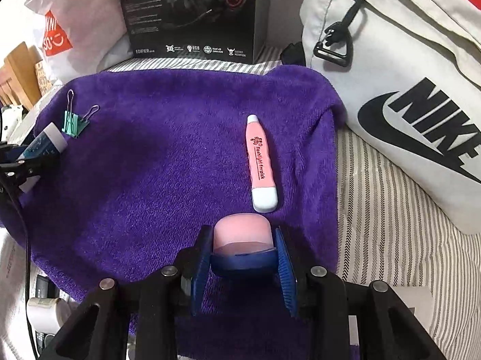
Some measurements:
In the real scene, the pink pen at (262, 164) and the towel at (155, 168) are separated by 9cm, point to point.
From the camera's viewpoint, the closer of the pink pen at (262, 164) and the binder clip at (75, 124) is the pink pen.
